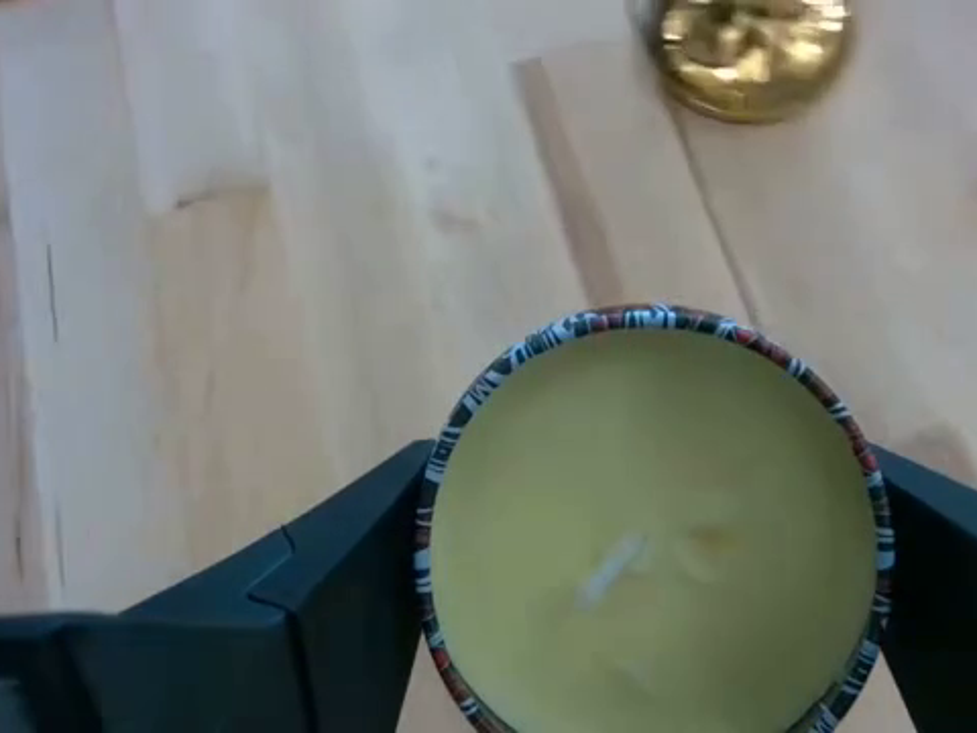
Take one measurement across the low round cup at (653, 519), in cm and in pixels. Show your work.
Real size ≈ 6.0 cm
Opposite edges: (418, 519), (890, 519)
Size in the image = 890 - 418 = 472 px
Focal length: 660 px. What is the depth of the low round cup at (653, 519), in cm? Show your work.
Depth = focal length × real size / size in the image = 660 × 6.0 / 472 = 8.4 cm
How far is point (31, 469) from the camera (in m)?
0.20
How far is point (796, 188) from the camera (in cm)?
20.3
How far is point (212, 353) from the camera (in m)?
0.21
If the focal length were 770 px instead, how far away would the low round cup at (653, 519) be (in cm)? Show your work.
Depth = focal length × real size / size in the image = 770 × 6.0 / 472 = 9.8 cm
